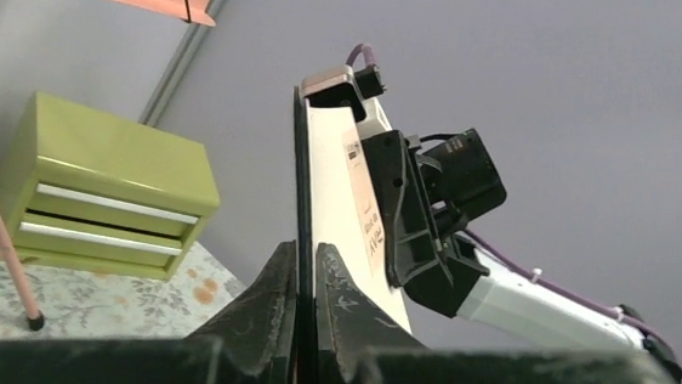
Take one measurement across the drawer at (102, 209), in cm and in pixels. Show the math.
Physical span ≈ 24.0 cm
Endpoints: (32, 197), (194, 225)
Apparent span = √((194 − 32)² + (225 − 197)²) = 164 px
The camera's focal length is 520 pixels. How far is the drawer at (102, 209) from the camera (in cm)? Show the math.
Distance = focal length × physical span ÷ apparent span = 520 × 24.0 ÷ 164 = 76.1 cm
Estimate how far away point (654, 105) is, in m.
0.74
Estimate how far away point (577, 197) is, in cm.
78.9
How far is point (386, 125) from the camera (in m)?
0.40
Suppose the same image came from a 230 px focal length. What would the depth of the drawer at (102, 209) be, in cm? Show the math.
Distance = focal length × physical span ÷ apparent span = 230 × 24.0 ÷ 164 = 33.7 cm
